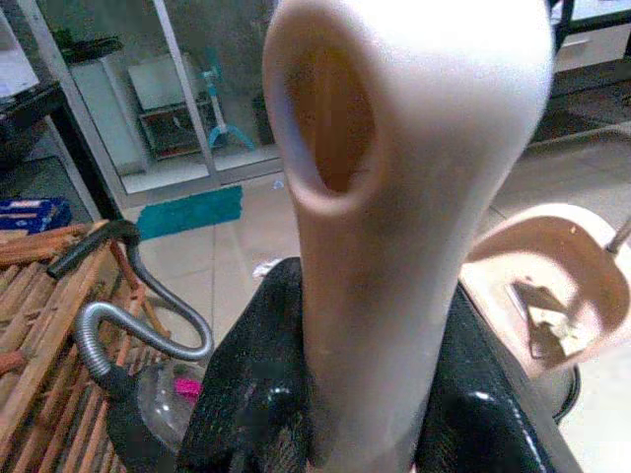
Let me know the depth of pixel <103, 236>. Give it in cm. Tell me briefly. From the viewpoint of this photo, pixel <103, 236> is 76.5 cm away.
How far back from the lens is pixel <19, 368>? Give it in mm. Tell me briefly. Pixel <19, 368> has a depth from the camera of 527 mm.
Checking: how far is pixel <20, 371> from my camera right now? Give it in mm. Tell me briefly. Seen from the camera, pixel <20, 371> lies at a depth of 523 mm.
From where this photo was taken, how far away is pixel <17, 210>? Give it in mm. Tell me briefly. The z-distance from the camera to pixel <17, 210> is 884 mm.
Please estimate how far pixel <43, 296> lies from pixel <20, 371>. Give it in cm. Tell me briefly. The estimated distance from pixel <20, 371> to pixel <43, 296> is 16.4 cm.
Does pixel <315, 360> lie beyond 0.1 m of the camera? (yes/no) No.
